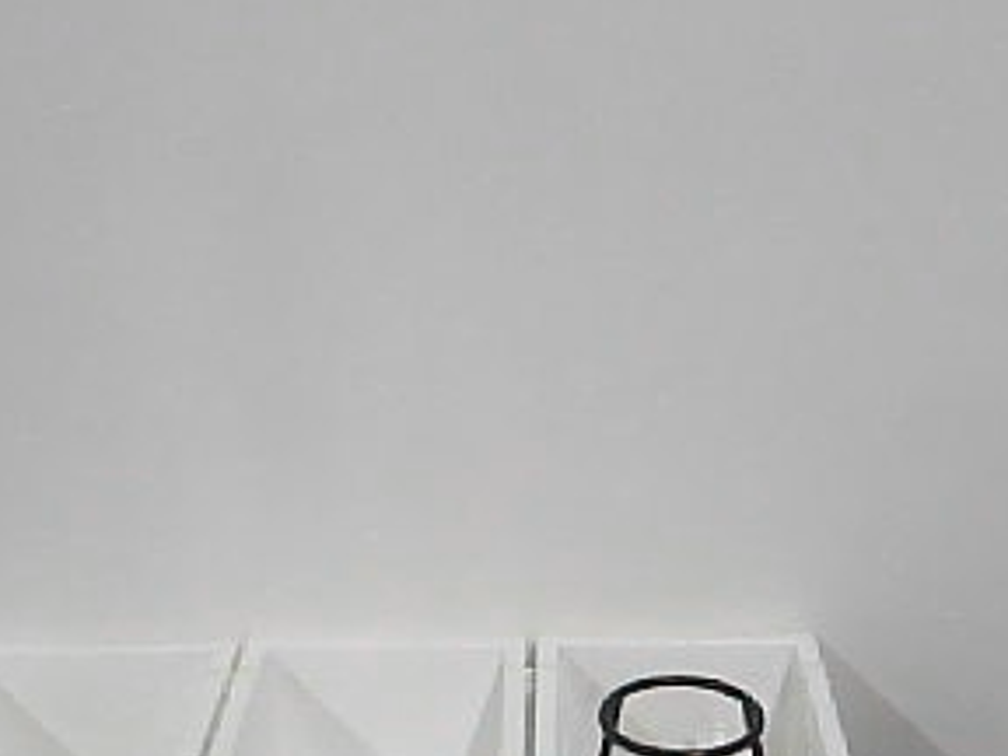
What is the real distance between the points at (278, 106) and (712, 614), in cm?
34.6
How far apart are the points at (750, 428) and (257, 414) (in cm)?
25.7
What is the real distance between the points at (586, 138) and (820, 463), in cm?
20.9
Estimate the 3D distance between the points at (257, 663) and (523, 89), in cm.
33.3
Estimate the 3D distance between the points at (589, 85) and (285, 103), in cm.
14.7
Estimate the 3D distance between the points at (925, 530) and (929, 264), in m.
0.143
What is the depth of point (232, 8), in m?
0.813
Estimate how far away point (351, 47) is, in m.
0.821
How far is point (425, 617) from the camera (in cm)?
94.3
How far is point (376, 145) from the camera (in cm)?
84.0
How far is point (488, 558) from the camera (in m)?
0.932
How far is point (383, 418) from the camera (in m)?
0.895
